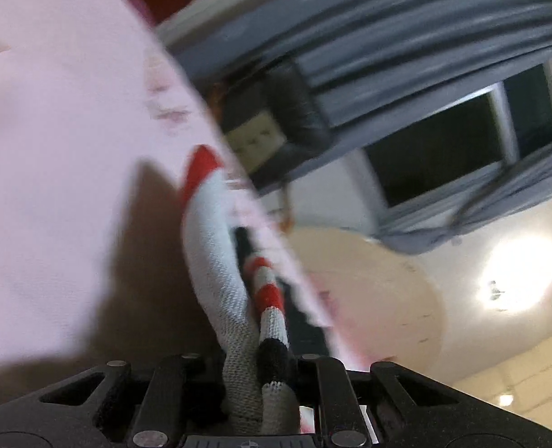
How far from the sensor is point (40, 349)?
0.085 metres

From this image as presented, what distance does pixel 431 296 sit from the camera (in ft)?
6.829

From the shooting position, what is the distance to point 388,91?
1.406 m

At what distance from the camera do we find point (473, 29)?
122.2cm

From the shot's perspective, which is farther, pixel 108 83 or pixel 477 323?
pixel 477 323

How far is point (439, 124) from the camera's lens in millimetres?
1643

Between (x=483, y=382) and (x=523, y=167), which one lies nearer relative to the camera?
(x=523, y=167)

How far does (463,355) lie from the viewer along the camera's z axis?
245.0 cm

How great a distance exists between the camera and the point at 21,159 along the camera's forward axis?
0.108 metres

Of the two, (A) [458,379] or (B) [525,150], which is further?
(A) [458,379]

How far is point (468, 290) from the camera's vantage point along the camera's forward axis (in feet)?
6.870

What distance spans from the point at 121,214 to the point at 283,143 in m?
1.263

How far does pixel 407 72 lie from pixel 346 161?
1.926 feet

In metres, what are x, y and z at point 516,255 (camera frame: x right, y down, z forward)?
(1.719, 0.166, 1.955)

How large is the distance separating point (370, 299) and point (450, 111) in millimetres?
1249

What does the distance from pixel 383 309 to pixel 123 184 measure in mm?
2189

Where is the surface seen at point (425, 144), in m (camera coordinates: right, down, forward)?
(0.833, -0.453, 1.717)
